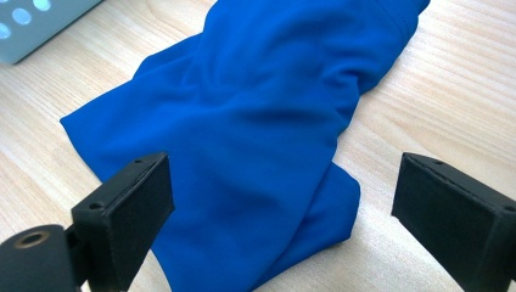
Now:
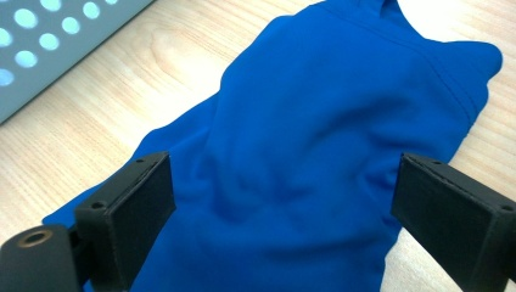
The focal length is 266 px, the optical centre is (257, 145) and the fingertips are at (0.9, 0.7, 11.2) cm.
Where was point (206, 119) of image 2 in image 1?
[193, 47]
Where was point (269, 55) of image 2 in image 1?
out of view
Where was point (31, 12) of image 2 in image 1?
out of view
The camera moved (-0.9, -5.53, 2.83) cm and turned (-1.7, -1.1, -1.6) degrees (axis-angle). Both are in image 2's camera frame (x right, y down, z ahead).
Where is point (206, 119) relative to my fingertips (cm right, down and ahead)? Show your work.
Match in image 1: (193, 47)
Lens distortion: small
Corrected for the turn = (193, 47) rotated by (1.7, 1.1, 1.6) degrees = (201, 37)
Shift in y = 37 − 119 = -82 px
Pixels from centre = 37 − 145 = -108 px
Depth = (focal length × move down − pixels from centre × move ahead) / shift = (266 × (-5.53) − (-108) × 2.83) / (-82) = (-1470.98 − (-305.64)) / (-82) = -1165.34 / (-82) = 14.2 cm
Right of the camera = (x − centre x) × depth / focal length = (206 − 257) × 14.2 / 266 = -2.7 cm
Down from the camera = (y − centre y) × depth / focal length = (119 − 145) × 14.2 / 266 = -1.4 cm
Offset = (right, down, depth) − fingertips = (-2.7, -1.4, 14.2) − (0.9, 0.7, 11.2) = (-3.6, -2.1, 3.0) cm
If I closed now, would that point be between the fingertips? no
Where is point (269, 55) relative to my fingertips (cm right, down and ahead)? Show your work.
Match in image 1: out of view, so can't triangulate
Depth by eye ≈ 13.6 cm
Right of the camera = (x − centre x) × depth / focal length = (269 − 257) × 13.6 / 266 = 0.6 cm
Down from the camera = (y − centre y) × depth / focal length = (55 − 145) × 13.6 / 266 = -4.6 cm
Offset = (right, down, depth) − fingertips = (0.6, -4.6, 13.6) − (0.9, 0.7, 11.2) = (-0.3, -5.3, 2.4) cm
If I closed now, would that point be between the fingertips? no
